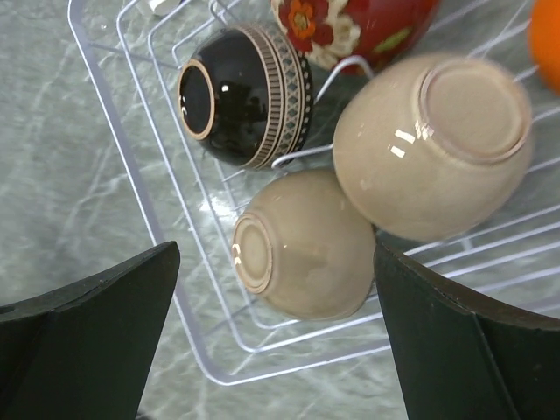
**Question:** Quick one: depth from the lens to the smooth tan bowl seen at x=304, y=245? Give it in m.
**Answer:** 0.210 metres

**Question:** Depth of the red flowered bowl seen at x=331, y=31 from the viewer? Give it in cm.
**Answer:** 20.0 centimetres

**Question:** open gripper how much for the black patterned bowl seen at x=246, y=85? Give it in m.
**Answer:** 0.098 metres

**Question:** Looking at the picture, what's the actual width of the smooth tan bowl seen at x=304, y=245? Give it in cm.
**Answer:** 8.7 centimetres

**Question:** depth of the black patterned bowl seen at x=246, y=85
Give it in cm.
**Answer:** 21.5 centimetres

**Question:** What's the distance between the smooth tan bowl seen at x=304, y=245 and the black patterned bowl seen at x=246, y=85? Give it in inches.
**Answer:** 4.2 inches

